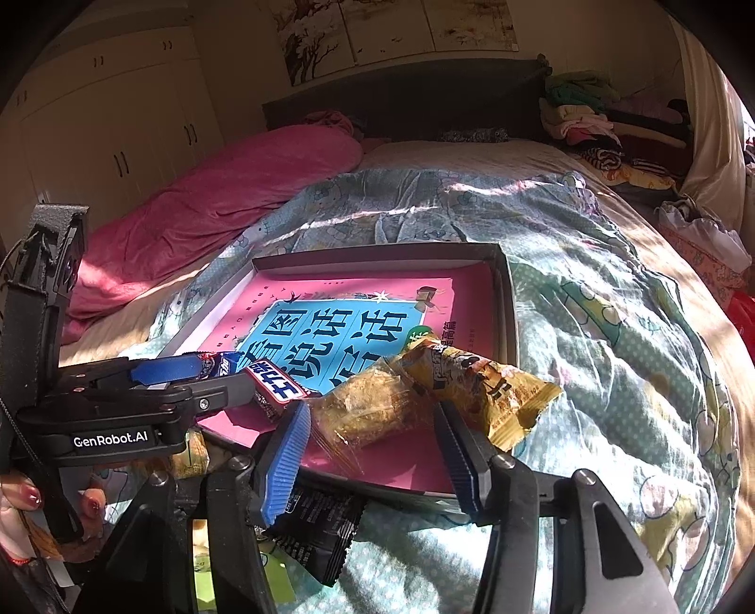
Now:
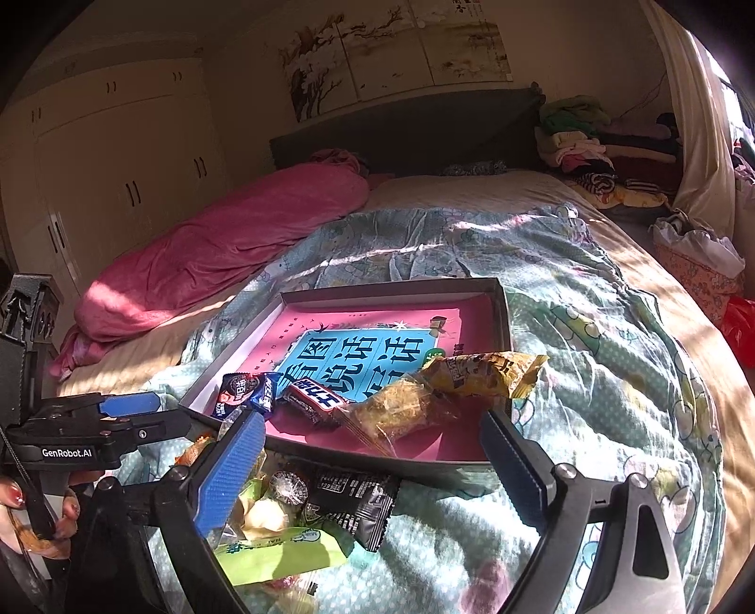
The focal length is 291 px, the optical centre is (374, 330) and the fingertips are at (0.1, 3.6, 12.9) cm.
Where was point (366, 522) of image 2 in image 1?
[320, 552]
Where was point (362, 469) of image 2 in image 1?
[320, 482]
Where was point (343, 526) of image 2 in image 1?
[292, 555]
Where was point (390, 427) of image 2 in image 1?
[354, 433]
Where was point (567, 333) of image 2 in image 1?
[581, 315]
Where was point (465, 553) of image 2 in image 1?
[441, 597]
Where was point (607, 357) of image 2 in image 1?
[628, 350]
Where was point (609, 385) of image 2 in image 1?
[631, 386]
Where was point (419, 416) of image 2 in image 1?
[391, 420]
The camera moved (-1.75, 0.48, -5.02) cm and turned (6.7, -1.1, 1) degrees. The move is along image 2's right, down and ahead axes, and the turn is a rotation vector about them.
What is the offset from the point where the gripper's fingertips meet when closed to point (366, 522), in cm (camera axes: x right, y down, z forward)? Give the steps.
Same point in image 1: (320, 552)
Lens distortion: too large to triangulate
Estimated depth ≈ 14.6 cm
Right of the camera ≈ -0.4 cm
Down from the camera ≈ 11.5 cm
From the fingertips = (right, down, depth) − fingertips = (-0.4, 11.5, 14.6) − (0.1, 3.6, 12.9) = (-0.5, 7.9, 1.7) cm
Would the fingertips close on that exact spot? no
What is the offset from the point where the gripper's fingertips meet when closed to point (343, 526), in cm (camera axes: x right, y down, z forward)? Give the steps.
Same point in image 1: (292, 555)
Lens distortion: too large to triangulate
Estimated depth ≈ 14.2 cm
Right of the camera ≈ -1.8 cm
Down from the camera ≈ 11.5 cm
From the fingertips = (right, down, depth) − fingertips = (-1.8, 11.5, 14.2) − (0.1, 3.6, 12.9) = (-1.9, 7.9, 1.3) cm
Would the fingertips close on that exact spot? no
